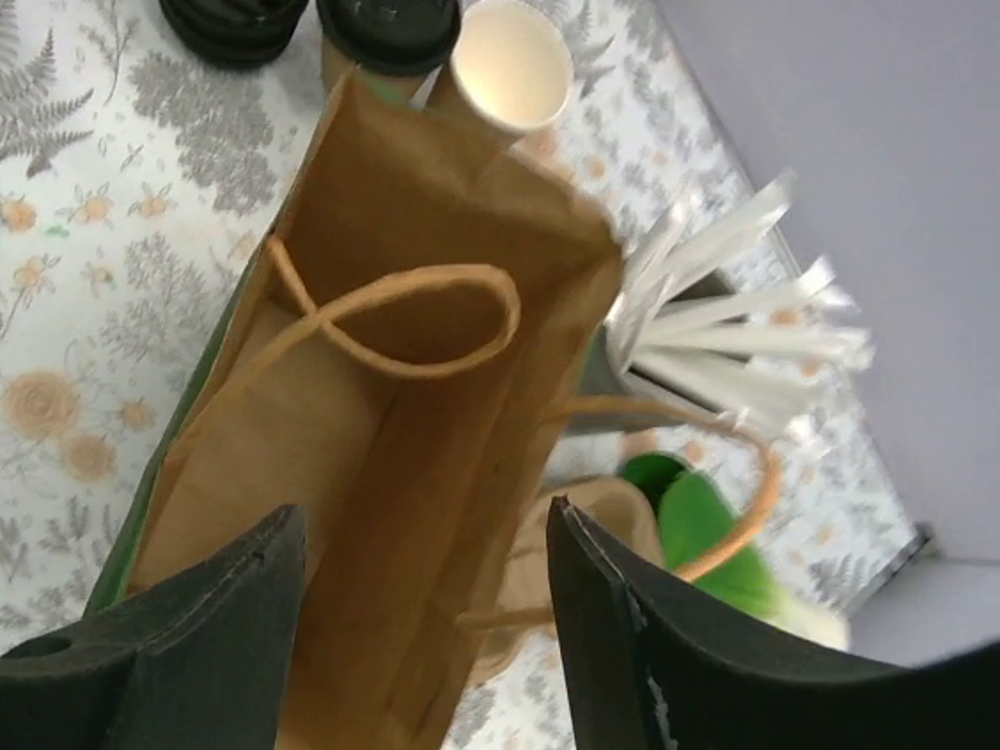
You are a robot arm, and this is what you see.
Relative to the jaws, the side-to-side position of the round black lid @ column 399, row 34 is two centimetres to the left.
The round black lid @ column 399, row 34 lies ahead of the gripper tips, along the gripper axis, by thirty-five centimetres.
